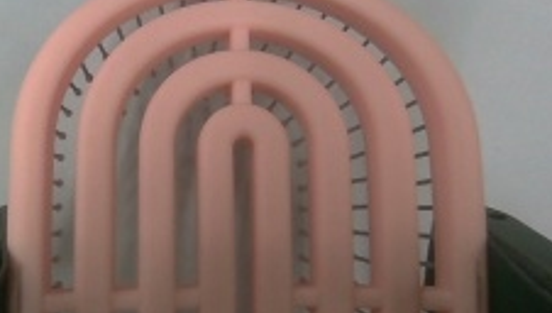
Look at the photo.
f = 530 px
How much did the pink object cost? Can't tell from the photo.
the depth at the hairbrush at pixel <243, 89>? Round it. ~8 centimeters.
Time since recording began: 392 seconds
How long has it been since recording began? It has been 392 seconds since recording began.
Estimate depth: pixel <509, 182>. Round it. ~14 centimeters.
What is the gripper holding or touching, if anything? Possibly the pink object; contact isn't clear.
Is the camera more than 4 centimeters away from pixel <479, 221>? Yep.
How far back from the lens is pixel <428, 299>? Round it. ~8 centimeters.
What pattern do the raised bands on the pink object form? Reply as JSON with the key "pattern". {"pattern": "nested arches"}
